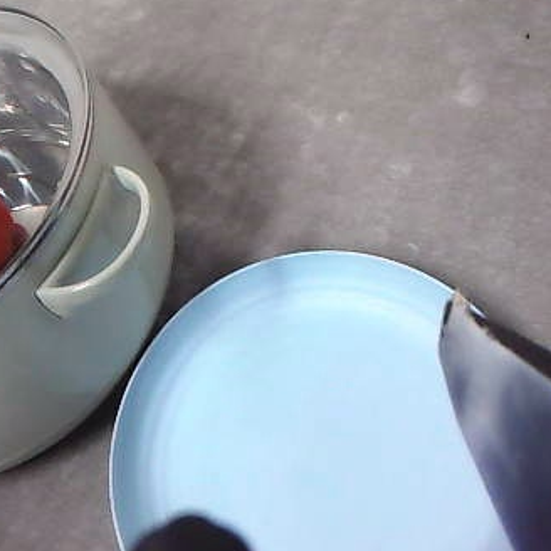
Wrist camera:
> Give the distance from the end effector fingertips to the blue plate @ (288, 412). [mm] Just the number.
267
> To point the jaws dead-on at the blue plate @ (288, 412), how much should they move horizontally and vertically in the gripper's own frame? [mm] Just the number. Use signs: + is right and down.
55, 175
